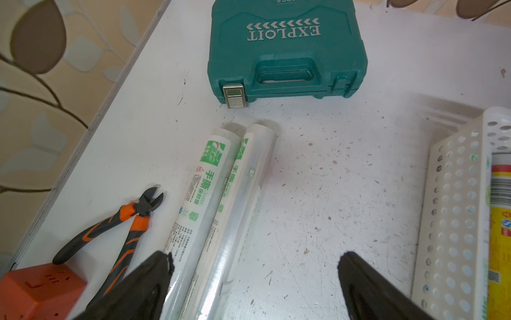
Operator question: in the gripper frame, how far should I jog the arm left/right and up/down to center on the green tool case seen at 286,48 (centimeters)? Right 4.9 centimeters, up 10.7 centimeters.
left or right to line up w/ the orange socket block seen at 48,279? Left.
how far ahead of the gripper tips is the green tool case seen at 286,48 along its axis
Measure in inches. Approx. 10.1 inches.
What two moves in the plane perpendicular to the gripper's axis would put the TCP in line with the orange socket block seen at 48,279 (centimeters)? Left 26.0 centimeters, down 13.9 centimeters.
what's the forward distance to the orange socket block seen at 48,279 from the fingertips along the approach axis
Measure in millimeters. Approx. 74 millimeters.
